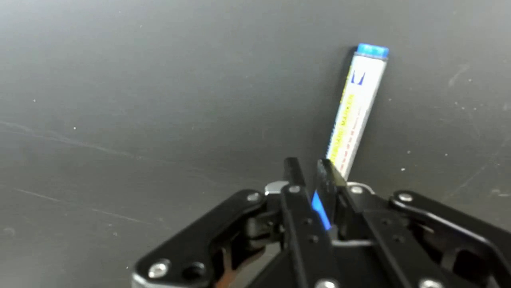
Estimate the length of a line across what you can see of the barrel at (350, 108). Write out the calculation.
Actual size ≈ 1.9 cm
Opposite edges: (338, 105), (369, 114)
Size in the image = √((369 − 338)² + (114 − 105)²) = 32 px
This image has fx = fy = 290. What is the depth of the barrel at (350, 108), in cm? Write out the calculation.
Depth = focal length × actual size ÷ size in the image = 290 × 1.9 ÷ 32 = 17.2 cm
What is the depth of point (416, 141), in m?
0.195
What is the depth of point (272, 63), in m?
0.186
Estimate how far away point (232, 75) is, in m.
0.192
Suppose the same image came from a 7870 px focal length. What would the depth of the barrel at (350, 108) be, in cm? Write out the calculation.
Depth = focal length × actual size ÷ size in the image = 7870 × 1.9 ÷ 32 = 467.3 cm
